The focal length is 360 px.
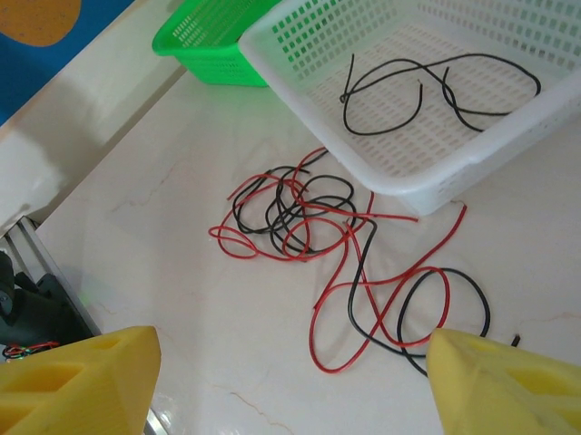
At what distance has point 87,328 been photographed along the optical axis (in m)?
0.432

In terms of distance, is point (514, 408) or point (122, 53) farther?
point (122, 53)

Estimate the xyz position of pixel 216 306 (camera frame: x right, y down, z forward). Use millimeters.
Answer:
(-76, 93, 373)

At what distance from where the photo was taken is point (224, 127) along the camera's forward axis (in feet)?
1.773

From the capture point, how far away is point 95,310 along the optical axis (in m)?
0.447

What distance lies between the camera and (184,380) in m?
0.343

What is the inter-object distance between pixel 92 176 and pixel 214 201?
0.314 meters

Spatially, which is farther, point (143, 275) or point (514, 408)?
point (143, 275)

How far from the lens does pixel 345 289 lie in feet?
1.062

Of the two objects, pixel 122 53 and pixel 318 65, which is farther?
pixel 122 53

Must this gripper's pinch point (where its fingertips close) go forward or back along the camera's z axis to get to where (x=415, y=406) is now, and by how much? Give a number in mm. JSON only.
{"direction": "forward", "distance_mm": 160}

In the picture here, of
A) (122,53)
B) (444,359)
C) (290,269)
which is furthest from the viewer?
(122,53)

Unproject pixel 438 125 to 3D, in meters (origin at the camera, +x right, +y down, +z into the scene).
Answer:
(0.156, -0.096, 0.368)

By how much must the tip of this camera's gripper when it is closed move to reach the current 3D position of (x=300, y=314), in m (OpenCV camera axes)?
(0.009, 0.056, 0.235)

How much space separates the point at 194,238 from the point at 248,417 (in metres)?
0.217

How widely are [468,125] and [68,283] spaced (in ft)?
1.782

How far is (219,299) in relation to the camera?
37.7cm

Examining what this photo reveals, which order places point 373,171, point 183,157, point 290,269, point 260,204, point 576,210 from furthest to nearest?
point 183,157 > point 260,204 > point 290,269 > point 576,210 > point 373,171

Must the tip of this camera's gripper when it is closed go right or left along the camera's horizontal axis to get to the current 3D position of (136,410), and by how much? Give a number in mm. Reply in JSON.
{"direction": "left", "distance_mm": 37}

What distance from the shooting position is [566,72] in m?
0.328

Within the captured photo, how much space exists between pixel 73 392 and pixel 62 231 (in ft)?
2.018

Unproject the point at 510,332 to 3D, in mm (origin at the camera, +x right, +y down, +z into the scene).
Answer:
(159, 82, 254)

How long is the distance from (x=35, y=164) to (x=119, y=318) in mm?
405

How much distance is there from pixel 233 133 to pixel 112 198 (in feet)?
0.745

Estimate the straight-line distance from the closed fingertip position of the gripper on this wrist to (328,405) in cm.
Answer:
21.9

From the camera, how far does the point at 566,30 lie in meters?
0.315

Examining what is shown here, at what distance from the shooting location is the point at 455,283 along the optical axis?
0.943ft
